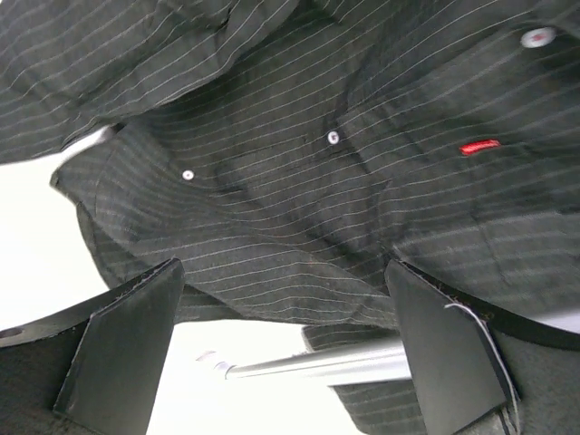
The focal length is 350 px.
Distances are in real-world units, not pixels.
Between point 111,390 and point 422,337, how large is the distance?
9.7cm

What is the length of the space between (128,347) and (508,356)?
10.4 centimetres

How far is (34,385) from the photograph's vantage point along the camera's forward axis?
0.071 meters

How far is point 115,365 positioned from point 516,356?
10.3 cm

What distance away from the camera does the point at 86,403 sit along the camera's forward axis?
0.286 ft

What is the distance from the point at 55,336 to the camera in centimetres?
7.7

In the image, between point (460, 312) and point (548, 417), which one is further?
point (460, 312)

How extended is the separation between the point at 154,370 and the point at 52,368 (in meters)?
0.055

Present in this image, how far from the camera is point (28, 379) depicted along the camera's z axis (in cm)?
7.0

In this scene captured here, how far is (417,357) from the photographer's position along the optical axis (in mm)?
120

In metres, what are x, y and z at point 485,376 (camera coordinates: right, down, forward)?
(0.045, 0.036, 0.078)

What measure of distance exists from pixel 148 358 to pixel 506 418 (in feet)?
0.355

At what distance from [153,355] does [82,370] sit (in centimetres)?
4.2

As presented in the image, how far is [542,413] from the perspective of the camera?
6.2cm

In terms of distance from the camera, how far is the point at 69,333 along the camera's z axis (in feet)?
0.263

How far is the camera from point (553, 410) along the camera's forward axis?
0.196 feet

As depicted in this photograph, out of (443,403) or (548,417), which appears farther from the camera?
(443,403)

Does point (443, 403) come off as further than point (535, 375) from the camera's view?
Yes

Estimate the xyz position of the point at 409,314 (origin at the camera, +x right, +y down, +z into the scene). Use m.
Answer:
(0.043, 0.035, 0.125)

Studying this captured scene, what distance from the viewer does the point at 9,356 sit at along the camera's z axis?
6.6 cm

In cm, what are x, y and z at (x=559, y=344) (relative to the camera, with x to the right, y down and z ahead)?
(4.8, 2.3, 6.1)
